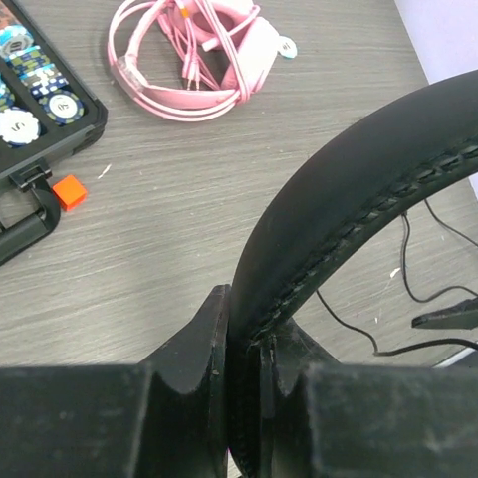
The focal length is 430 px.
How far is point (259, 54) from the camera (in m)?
0.540
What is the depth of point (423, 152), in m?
0.075
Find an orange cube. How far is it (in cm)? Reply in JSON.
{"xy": [69, 191], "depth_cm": 45.1}
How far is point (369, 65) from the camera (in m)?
0.788
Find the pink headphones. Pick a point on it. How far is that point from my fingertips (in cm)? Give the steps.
Where the fingertips would meet: at (242, 293), depth ≈ 14.9 cm
Pink headphones: at (207, 24), depth ≈ 53.7 cm
Ahead = object depth - fingertip depth = 53.7 - 14.9 = 38.8 cm
Right of the fingertips ≈ -5.0 cm
Down from the fingertips ≈ -29.0 cm
Distance = √(ahead² + right² + down²) = √(38.8² + (-5.0)² + (-29.0)²) = 48.7 cm
